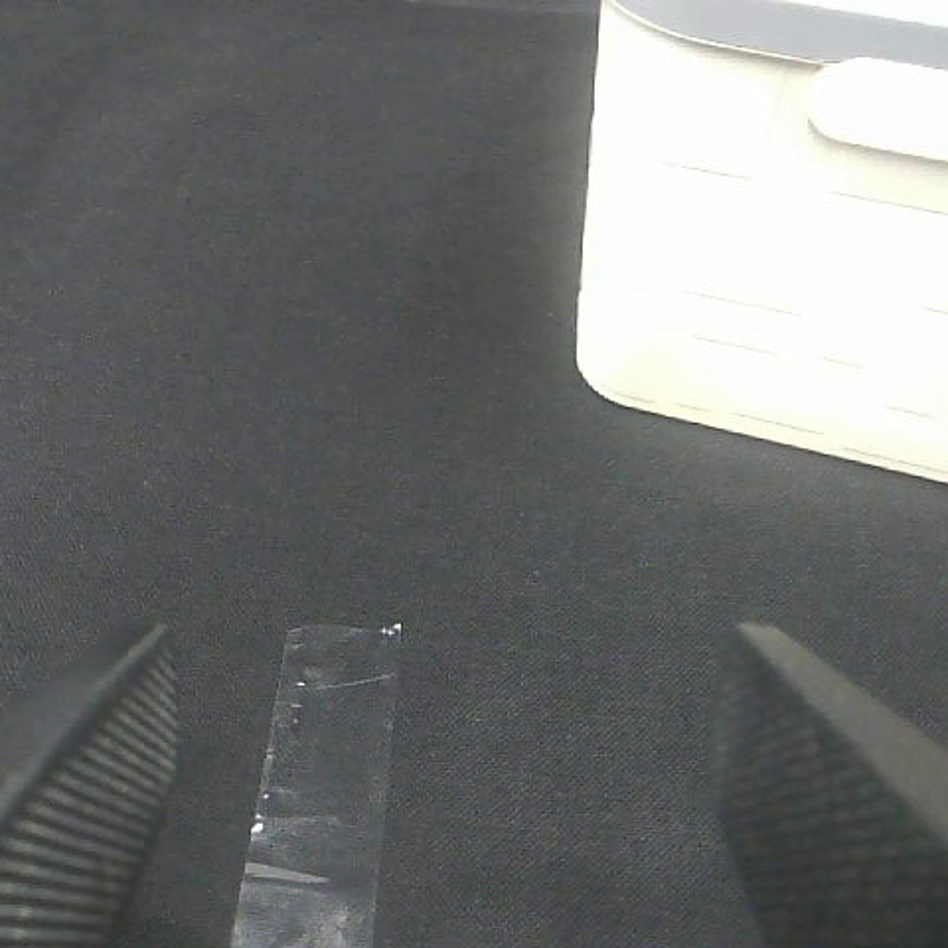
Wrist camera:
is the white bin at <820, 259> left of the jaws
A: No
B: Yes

A

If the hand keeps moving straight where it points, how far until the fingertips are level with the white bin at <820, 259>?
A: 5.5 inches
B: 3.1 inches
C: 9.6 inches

C

